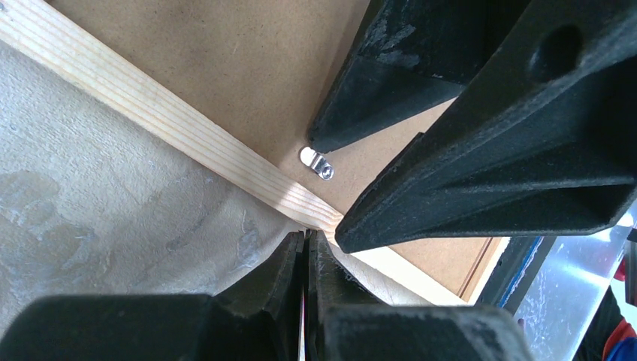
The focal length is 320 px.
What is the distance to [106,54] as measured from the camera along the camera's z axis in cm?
9.2

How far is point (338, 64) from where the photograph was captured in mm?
144

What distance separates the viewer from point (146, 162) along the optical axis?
0.117m

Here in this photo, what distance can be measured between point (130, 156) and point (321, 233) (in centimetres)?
7.8

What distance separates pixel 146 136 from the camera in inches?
4.50

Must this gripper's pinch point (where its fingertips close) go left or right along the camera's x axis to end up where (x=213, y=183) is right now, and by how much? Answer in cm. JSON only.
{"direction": "left", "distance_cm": 3.8}

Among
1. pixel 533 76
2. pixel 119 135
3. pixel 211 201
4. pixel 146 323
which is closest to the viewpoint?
pixel 146 323

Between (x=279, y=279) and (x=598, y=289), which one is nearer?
(x=279, y=279)

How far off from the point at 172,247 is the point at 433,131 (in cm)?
11.0

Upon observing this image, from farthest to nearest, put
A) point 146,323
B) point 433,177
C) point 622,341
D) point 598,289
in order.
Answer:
1. point 622,341
2. point 598,289
3. point 433,177
4. point 146,323

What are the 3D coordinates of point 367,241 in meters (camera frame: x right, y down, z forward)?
(0.014, 0.018, 0.104)

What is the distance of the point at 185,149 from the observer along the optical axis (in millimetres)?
107

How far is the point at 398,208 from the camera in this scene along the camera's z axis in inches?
3.63

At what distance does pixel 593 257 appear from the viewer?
0.551 metres

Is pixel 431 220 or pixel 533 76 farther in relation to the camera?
pixel 431 220

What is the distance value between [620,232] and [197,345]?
84.9 centimetres

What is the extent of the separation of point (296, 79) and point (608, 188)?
0.110 metres

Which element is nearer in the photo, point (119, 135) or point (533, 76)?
point (533, 76)

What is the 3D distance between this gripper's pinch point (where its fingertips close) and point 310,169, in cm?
3.2

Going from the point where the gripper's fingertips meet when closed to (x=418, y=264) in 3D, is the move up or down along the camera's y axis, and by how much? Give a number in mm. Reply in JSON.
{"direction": "down", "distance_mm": 31}

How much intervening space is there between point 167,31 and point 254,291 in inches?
3.37

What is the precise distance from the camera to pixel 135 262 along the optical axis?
123mm

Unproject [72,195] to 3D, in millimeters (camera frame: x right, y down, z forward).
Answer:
(-83, 4, 106)

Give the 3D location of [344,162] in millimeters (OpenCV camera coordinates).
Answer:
(11, -11, 164)

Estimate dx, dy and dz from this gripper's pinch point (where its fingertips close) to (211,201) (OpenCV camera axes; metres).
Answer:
(-0.039, -0.018, -0.013)

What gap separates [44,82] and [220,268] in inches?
3.65

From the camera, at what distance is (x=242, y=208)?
144 mm
